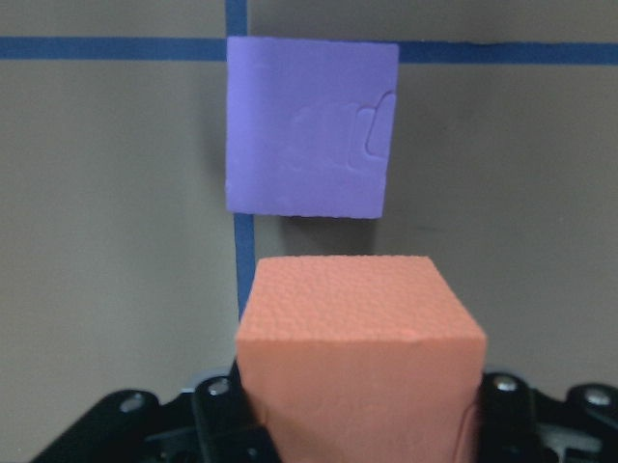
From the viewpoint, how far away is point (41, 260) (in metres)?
0.233

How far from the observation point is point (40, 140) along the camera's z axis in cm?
21.6

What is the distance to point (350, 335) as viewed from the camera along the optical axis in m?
0.107

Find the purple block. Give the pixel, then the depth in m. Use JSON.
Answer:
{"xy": [312, 125], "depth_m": 0.156}

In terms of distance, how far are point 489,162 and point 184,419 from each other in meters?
0.184

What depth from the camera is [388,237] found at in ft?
0.762

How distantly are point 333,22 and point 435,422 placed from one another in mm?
170

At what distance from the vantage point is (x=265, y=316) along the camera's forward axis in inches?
4.50

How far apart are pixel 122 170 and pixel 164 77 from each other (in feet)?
0.163

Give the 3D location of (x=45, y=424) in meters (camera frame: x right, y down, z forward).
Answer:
(-0.157, 0.113, 0.261)

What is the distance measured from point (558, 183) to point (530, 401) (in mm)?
157

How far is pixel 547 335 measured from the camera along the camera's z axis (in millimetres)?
250

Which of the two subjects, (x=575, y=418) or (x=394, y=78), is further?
(x=394, y=78)

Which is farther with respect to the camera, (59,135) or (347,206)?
(59,135)

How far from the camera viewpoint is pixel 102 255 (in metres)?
0.233

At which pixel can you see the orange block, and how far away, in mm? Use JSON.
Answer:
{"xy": [362, 356], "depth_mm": 107}

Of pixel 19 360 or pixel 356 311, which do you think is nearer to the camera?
pixel 356 311

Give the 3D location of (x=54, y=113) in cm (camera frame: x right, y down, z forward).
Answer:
(-12.4, -5.5, 21.2)

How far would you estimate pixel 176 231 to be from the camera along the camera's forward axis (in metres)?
0.230
